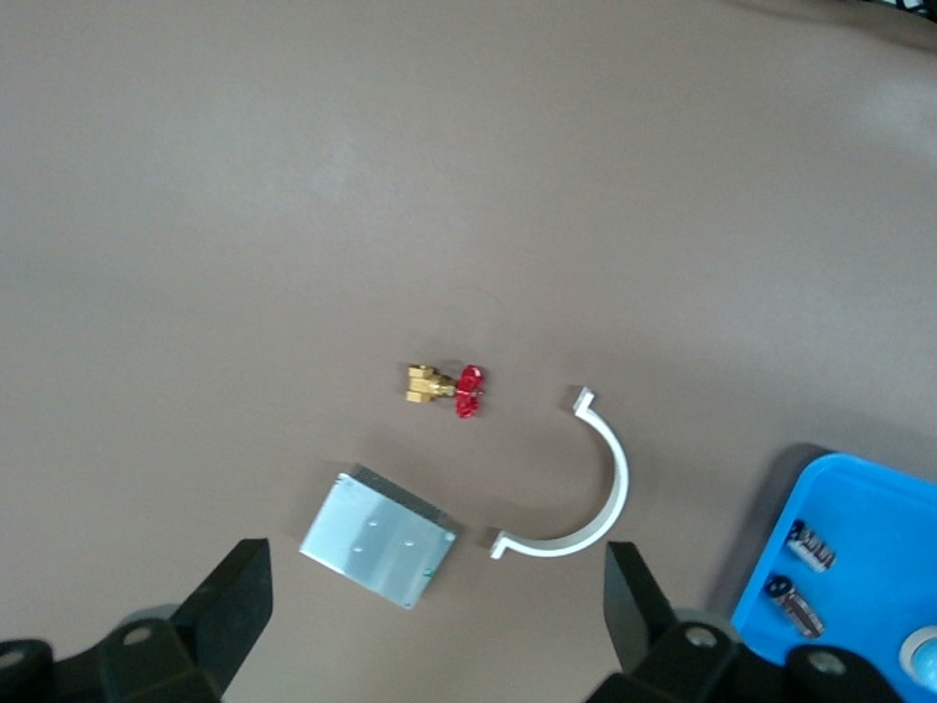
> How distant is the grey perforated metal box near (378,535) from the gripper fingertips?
42.8 centimetres.
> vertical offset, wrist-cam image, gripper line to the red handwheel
Up by 0.4 centimetres.
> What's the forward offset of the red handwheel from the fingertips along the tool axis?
37.3 centimetres.
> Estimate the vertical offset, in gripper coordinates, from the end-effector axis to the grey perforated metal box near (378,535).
Down by 15.1 centimetres.
